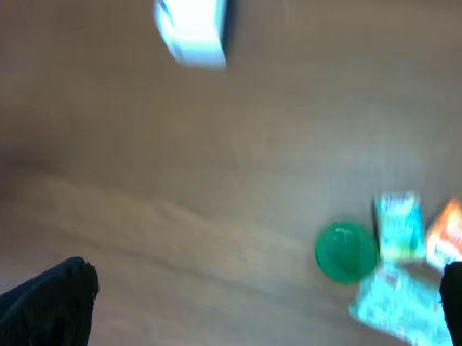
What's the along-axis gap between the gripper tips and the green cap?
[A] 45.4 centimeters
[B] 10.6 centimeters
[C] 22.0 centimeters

[C]

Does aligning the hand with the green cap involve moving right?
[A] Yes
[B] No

[A]

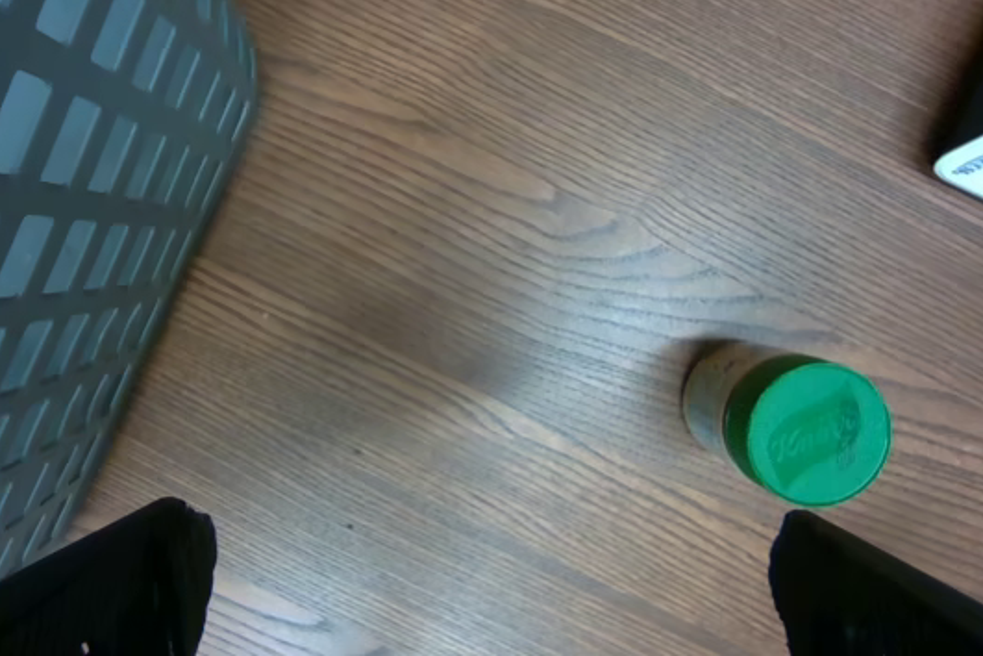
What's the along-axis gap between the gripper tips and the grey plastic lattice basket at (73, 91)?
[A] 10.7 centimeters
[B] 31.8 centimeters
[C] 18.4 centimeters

[A]

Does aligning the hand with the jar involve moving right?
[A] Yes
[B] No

[A]

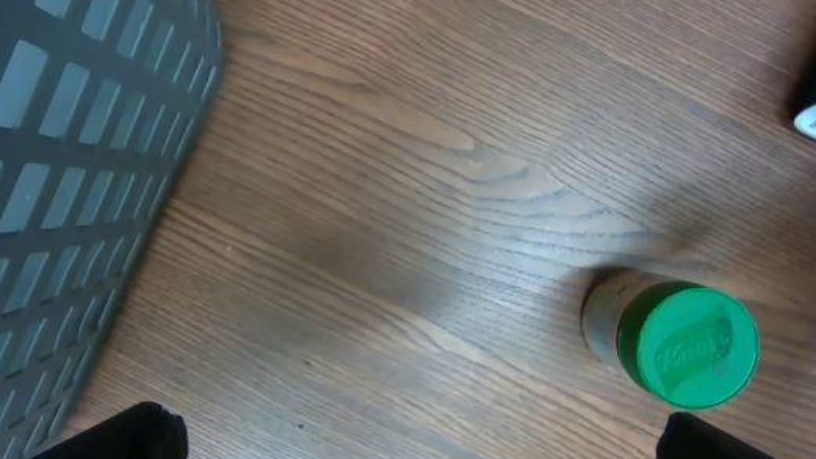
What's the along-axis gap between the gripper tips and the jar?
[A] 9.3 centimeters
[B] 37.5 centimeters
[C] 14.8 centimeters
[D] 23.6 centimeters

[C]

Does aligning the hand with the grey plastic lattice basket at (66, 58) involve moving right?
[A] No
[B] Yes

[A]

